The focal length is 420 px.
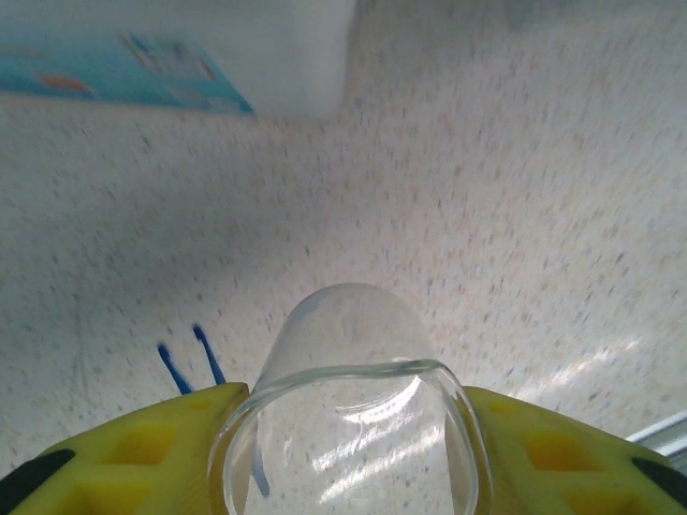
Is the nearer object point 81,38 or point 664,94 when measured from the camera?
point 81,38

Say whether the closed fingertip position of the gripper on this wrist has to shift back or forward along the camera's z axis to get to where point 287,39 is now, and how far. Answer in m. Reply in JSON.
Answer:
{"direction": "forward", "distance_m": 0.054}

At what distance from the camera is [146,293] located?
0.260 m

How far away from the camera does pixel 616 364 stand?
0.808ft

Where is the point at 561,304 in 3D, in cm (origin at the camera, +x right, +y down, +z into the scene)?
(13.1, 2.8, 24.9)

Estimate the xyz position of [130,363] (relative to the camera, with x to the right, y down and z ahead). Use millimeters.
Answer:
(-133, 66, 259)

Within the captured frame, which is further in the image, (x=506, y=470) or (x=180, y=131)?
(x=180, y=131)

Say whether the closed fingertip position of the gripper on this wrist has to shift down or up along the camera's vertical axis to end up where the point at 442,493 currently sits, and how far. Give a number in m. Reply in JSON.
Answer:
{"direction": "down", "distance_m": 0.108}

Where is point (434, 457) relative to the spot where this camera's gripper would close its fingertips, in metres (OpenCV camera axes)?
(0.054, 0.087, 0.158)

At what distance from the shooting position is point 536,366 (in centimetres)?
24.8

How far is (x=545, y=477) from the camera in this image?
0.057 meters

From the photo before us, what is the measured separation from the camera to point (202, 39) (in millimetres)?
147

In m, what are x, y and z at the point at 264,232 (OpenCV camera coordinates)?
(-0.049, -0.015, 0.258)

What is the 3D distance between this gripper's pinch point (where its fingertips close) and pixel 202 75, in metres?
0.159

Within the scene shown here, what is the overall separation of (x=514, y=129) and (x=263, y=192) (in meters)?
0.159

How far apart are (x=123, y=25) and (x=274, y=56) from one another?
0.052 m

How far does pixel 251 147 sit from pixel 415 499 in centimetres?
23.7

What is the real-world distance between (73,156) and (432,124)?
228 millimetres

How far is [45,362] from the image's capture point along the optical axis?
0.261 metres

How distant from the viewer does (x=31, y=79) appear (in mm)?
222

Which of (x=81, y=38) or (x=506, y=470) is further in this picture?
(x=81, y=38)

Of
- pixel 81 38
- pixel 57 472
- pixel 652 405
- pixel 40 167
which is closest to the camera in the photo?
pixel 57 472

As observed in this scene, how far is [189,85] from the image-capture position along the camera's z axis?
0.199 meters

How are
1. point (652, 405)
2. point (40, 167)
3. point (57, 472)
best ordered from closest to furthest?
point (57, 472)
point (652, 405)
point (40, 167)

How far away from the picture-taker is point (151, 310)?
259mm

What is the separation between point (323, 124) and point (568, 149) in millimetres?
150

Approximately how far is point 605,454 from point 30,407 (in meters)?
0.316
